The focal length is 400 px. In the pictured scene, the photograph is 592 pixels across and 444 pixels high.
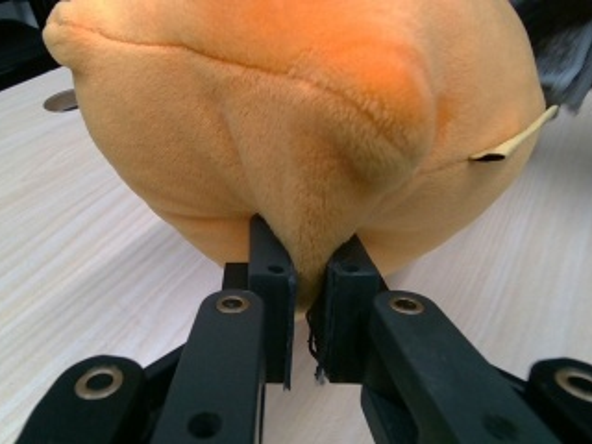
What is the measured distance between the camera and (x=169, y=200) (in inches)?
3.82

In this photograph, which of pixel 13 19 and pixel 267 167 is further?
pixel 13 19

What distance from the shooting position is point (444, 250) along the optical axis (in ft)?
0.73

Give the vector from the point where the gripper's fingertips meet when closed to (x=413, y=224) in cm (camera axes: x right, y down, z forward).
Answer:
(3.5, -0.7, 0.8)

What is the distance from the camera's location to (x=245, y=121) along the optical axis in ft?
0.27

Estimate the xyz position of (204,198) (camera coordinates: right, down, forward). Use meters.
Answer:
(-0.022, -0.006, 0.096)

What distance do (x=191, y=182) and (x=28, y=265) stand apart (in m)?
0.17

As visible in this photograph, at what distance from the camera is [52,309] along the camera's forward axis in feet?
0.62

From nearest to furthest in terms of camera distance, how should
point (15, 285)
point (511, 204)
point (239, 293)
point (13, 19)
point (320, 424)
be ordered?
point (239, 293) → point (320, 424) → point (15, 285) → point (511, 204) → point (13, 19)

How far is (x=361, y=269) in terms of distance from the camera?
8.1cm

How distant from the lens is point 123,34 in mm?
81

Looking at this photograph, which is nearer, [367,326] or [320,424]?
[367,326]

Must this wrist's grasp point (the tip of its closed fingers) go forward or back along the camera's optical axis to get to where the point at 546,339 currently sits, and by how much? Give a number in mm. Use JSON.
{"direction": "forward", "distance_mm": 71}

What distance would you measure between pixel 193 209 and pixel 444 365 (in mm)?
66

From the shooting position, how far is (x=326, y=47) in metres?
0.07

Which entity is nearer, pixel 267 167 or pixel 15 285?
pixel 267 167

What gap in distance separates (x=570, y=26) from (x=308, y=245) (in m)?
0.21

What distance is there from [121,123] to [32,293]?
0.517 ft

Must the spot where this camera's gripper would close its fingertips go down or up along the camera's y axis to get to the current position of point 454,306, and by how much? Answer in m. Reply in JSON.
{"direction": "down", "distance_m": 0.032}

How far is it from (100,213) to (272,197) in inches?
7.68

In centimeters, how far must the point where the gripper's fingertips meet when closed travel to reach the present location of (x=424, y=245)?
5.2

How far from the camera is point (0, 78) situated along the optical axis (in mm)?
999

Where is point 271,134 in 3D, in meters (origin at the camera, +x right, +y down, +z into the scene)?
(-0.005, -0.018, 0.081)

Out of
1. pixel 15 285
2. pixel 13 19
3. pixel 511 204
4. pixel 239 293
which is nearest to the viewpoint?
pixel 239 293

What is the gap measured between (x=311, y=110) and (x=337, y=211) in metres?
0.02

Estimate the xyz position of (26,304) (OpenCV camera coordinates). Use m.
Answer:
(-0.136, 0.042, 0.191)

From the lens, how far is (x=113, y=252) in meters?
0.22
